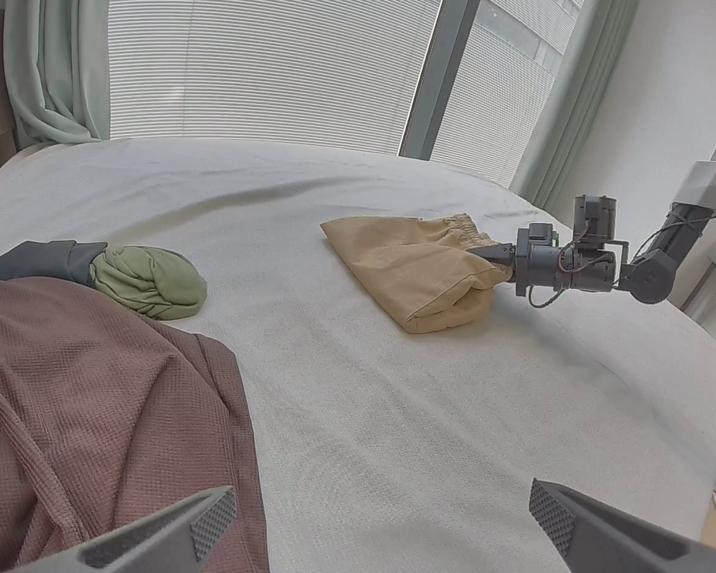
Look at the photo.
Input: How far is the spot at x=247, y=291 from where the picture was taken in metres? Tell me briefly.
Output: Around 0.361 meters.
Input: delta depth the spot at x=472, y=94 vs the spot at x=189, y=62 in metres? Tell me briefly.
Output: by 0.471 meters
Input: Checking: how far is the spot at x=176, y=98 from my camera right now in metres? Tell me briefly.
Output: The spot at x=176, y=98 sits about 0.977 meters away.
Input: hey which is further back, the spot at x=397, y=123 or the spot at x=438, y=349
Tell me briefly.
Output: The spot at x=397, y=123, I'd say.
Input: Is the camera more than 0.33 meters away from the spot at x=487, y=568? Yes or no?
Output: No.
Input: Say how far the spot at x=472, y=94 is from the spot at x=397, y=123. (in metres) Tell me briefly.
Output: Just about 0.409 meters.
